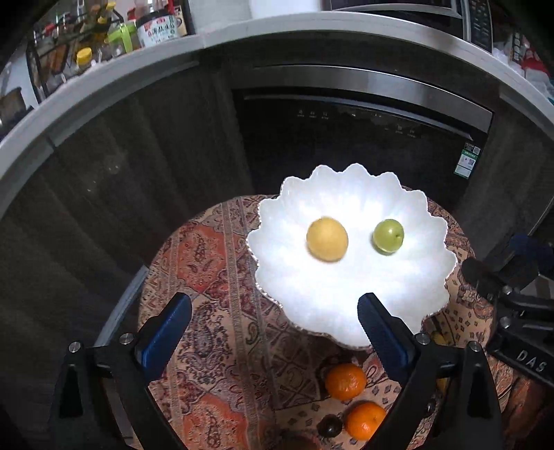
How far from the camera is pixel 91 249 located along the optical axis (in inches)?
10.89

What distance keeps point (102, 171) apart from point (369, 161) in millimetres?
547

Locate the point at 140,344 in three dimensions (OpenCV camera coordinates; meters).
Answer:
(-0.051, 0.042, 0.061)

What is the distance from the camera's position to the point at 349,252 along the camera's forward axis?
12.02 inches

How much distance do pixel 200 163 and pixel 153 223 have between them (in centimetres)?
19.1

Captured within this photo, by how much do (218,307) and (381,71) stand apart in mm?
490

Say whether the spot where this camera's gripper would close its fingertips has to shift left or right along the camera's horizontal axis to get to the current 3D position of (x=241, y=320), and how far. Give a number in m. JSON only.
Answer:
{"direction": "left", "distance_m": 0.044}

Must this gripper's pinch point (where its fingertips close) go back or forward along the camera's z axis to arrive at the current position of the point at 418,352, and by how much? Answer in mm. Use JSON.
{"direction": "back", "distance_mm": 73}

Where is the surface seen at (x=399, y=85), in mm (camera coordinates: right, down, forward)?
(232, -277, 271)

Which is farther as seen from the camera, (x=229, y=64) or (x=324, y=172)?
(x=229, y=64)

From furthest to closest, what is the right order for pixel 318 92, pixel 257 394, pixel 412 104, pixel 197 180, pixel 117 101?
pixel 197 180 → pixel 318 92 → pixel 412 104 → pixel 117 101 → pixel 257 394

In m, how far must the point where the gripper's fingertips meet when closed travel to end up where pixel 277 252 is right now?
0.162

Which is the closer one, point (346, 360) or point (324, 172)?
point (346, 360)

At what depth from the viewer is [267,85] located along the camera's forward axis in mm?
390

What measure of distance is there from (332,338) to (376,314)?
126mm

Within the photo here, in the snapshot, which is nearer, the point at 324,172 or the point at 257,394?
the point at 257,394

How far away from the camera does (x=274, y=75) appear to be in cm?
36.3

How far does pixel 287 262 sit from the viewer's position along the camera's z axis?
295mm

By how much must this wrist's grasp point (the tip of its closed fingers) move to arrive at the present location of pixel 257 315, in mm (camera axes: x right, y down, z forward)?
(-23, 73, 143)

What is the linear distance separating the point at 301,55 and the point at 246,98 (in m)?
0.179

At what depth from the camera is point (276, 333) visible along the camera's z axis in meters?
0.255

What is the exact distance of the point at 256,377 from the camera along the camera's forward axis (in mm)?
219

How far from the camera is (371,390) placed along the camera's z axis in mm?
188

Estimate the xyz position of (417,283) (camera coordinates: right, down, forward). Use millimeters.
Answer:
(203, 68, 247)

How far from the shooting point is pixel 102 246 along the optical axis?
0.300m

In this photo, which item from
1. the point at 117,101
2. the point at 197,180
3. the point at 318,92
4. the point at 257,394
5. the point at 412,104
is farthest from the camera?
the point at 197,180

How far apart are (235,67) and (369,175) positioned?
1.252ft
